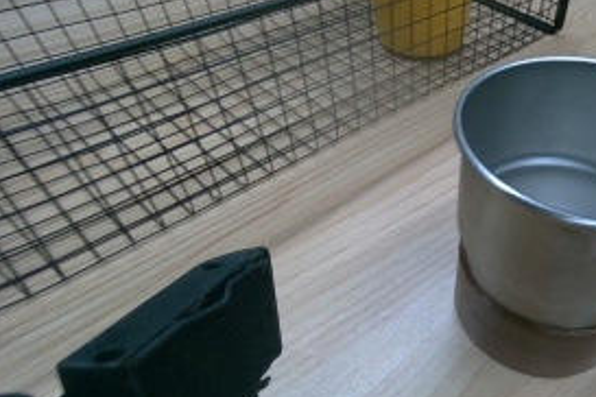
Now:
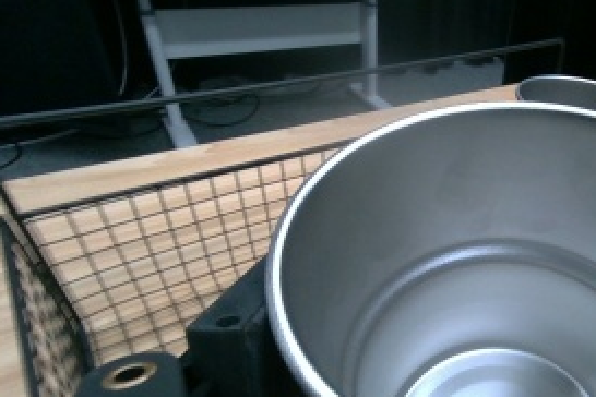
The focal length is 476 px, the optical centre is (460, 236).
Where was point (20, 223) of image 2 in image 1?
out of view
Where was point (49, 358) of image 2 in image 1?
out of view
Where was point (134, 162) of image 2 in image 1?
out of view
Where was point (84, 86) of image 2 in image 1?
out of view
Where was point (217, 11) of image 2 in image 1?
out of view
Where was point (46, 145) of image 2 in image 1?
out of view
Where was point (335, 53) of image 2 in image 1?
out of view
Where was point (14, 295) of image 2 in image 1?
out of view
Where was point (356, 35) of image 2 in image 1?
out of view
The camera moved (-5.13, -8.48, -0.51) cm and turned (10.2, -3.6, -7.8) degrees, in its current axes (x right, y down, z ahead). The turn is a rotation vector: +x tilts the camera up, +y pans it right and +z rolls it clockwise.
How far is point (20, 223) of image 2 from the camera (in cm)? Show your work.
Match in image 1: out of view, so can't triangulate
Depth ≈ 21.1 cm
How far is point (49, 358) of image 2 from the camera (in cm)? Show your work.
Match in image 1: out of view, so can't triangulate
Depth ≈ 17.6 cm
